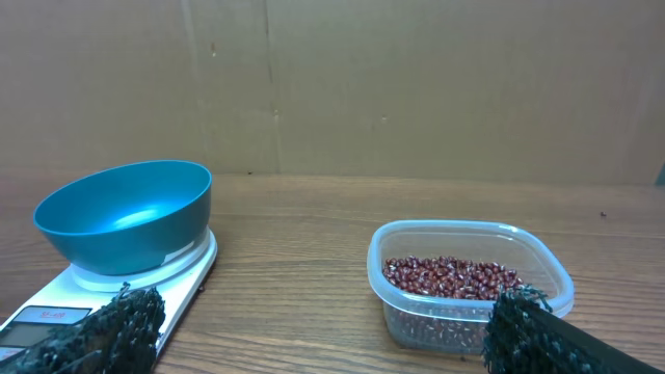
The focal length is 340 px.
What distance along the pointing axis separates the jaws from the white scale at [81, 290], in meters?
Along the gripper's pointing direction, the white scale at [81, 290] lies ahead of the fingertips by 0.188 meters.
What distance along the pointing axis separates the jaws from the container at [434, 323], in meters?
Along the gripper's pointing direction, the container at [434, 323] lies ahead of the fingertips by 0.117 meters.
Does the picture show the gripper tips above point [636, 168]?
No.
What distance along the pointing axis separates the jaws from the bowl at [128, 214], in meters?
Along the gripper's pointing direction, the bowl at [128, 214] lies ahead of the fingertips by 0.294 meters.
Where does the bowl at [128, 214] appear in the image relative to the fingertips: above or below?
In the image, the bowl at [128, 214] is above the fingertips.
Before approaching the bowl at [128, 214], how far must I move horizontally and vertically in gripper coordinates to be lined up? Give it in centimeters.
In the gripper's own frame, pointing the fingers straight at the bowl at [128, 214] calls for a shift of 25.5 centimeters left and 13.7 centimeters down.
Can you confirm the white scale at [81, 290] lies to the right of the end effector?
no
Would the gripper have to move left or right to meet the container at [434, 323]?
The container at [434, 323] is positioned to the gripper's right.
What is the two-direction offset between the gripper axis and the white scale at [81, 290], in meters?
In gripper coordinates, pointing the fingers straight at the white scale at [81, 290] calls for a shift of 0.250 meters left and 0.164 meters down.
